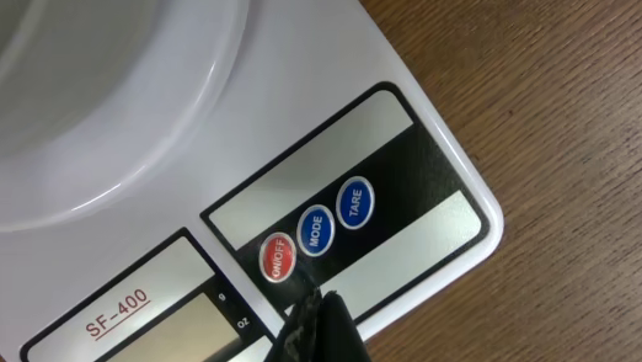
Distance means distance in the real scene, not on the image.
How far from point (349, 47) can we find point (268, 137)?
0.034m

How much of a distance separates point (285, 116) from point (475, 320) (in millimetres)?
93

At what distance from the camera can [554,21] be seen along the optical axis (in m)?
0.127

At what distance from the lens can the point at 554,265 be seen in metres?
0.132

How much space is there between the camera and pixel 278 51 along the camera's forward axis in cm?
11.3

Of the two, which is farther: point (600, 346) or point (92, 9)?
point (600, 346)

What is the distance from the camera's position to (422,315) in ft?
0.449

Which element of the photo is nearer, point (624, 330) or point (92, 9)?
point (92, 9)

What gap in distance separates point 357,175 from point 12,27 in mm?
96

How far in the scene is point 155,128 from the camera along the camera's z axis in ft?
0.340

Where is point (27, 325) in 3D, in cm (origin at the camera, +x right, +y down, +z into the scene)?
(-9.1, 4.5, 12.5)

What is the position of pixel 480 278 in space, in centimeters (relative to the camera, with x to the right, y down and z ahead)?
(5.4, 3.3, 13.4)

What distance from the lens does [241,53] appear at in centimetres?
11.3

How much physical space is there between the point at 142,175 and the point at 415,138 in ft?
0.250

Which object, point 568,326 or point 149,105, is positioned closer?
point 149,105

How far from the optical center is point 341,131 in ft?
0.375

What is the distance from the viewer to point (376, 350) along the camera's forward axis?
0.456ft

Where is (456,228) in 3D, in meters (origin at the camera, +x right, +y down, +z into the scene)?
(0.040, 0.014, 0.118)

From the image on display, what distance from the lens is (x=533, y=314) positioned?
13.4 cm

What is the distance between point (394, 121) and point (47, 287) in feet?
0.382

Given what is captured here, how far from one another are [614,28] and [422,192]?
85 millimetres
